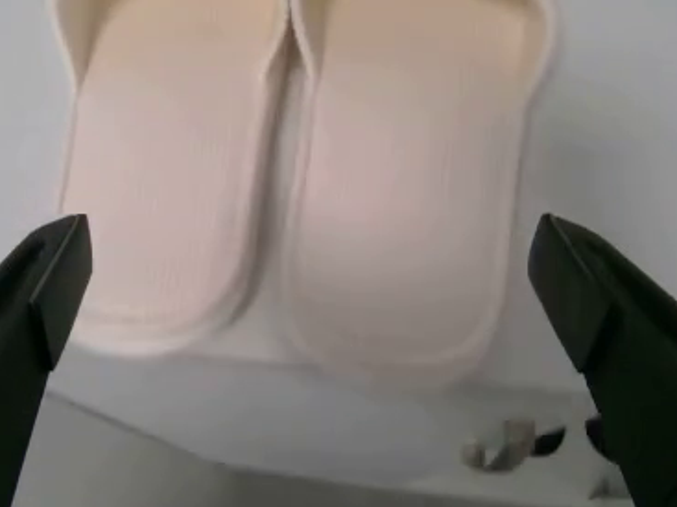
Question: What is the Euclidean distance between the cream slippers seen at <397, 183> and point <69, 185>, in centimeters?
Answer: It's about 12.6cm.

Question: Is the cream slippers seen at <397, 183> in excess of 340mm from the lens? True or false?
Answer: false

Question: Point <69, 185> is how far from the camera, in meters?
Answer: Roughly 0.226m from the viewpoint.

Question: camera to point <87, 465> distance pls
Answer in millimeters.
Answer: Its depth is about 973mm.

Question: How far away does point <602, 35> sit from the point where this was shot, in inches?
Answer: It's about 11.5in away.

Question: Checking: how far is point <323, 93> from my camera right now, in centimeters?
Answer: Its depth is about 24.1cm.

